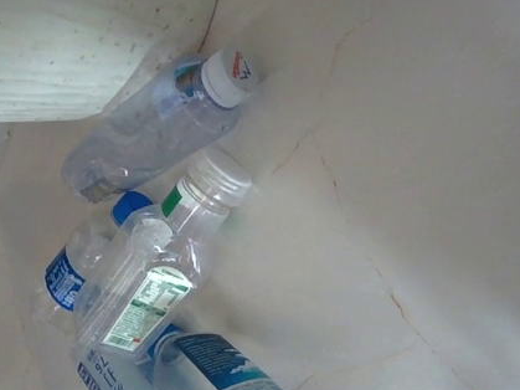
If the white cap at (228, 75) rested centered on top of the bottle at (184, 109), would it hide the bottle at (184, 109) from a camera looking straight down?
no
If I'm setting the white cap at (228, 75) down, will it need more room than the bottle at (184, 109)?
no
